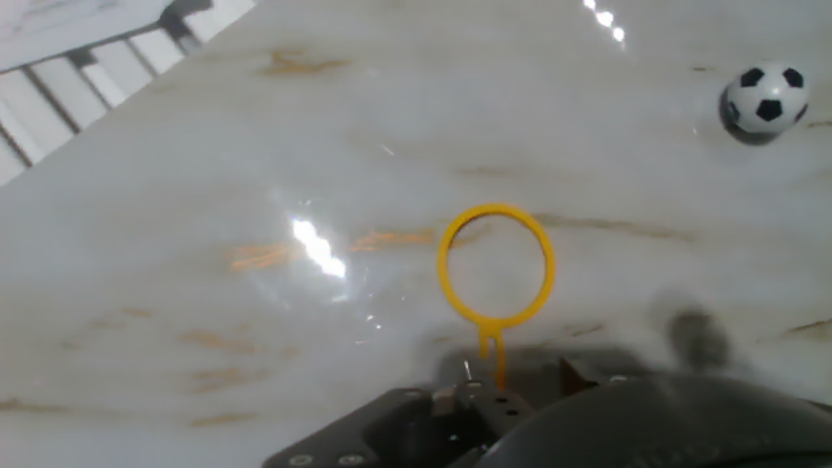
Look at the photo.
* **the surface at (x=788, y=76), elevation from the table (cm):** 3
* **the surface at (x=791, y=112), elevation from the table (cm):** 3
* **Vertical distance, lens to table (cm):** 28
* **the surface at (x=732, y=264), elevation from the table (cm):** 0
